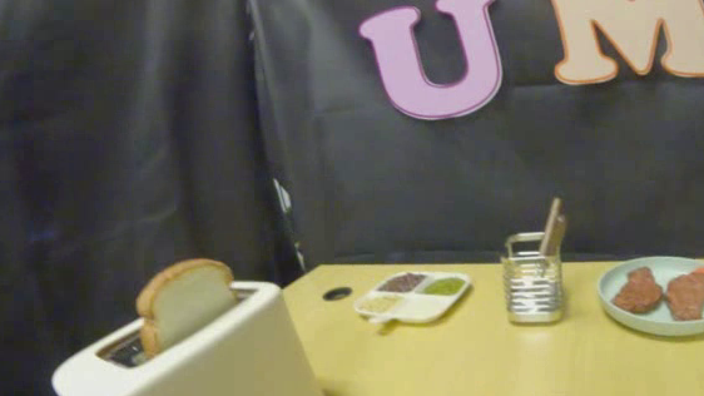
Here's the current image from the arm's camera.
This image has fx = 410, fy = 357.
Between point <155, 43> and point <317, 365>, what's closest to the camera?
[a] point <155, 43> [b] point <317, 365>
[b] point <317, 365>
Which is more close to camera, point <266, 198> or point <430, 98>?
[a] point <266, 198> [b] point <430, 98>
[b] point <430, 98>
Point <641, 212> vs point <479, 232>: is the first one farther from the camera?
[a] Yes [b] No
[b] No
What distance is there between point <641, 212> and point <266, 198>?
[a] 886 mm [b] 1632 mm
[a] 886 mm
